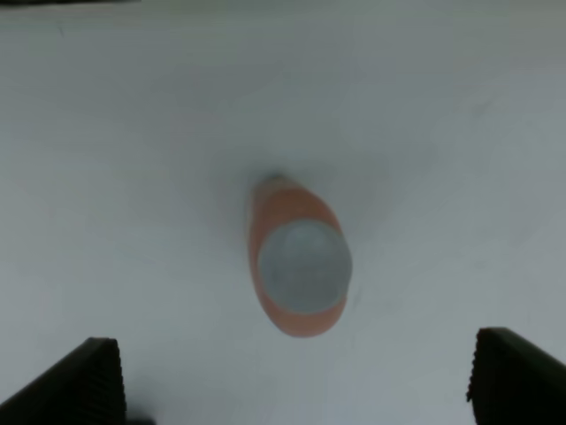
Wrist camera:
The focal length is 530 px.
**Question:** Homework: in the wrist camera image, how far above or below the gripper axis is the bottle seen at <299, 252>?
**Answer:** up 0.3 cm

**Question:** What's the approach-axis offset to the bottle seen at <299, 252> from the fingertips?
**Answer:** 4.1 cm

